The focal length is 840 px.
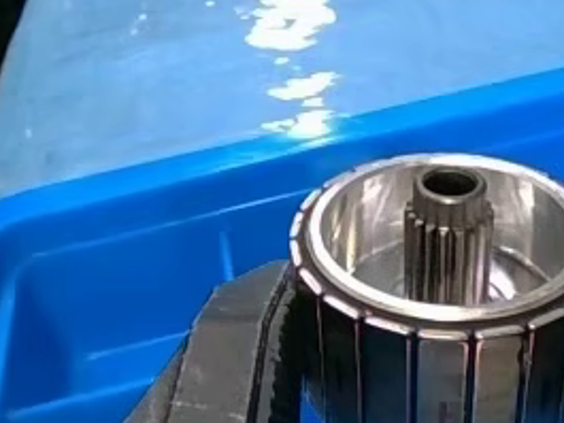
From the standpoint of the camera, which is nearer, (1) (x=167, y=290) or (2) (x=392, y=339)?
(2) (x=392, y=339)

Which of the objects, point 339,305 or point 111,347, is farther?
point 111,347

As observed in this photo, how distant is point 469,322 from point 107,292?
0.531 ft

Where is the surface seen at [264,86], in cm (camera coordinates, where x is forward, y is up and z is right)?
(37.7, 5.6, -0.7)

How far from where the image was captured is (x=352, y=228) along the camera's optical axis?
9.5 cm

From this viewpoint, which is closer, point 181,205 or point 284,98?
point 181,205

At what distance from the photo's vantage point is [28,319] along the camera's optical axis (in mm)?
214

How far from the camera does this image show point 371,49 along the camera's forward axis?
0.385 m

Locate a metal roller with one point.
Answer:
(448, 307)

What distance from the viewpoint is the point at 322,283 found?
0.085 m

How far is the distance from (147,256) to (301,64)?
18.6 cm

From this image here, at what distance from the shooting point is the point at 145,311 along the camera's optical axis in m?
0.229

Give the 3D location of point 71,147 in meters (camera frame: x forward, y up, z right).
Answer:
(0.361, 0.027, -0.088)

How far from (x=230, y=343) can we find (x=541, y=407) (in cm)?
3.3

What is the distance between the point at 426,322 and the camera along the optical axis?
0.078 meters

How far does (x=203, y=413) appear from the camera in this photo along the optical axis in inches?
2.72

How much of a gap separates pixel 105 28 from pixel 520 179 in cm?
39.7

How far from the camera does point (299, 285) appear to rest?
0.285ft
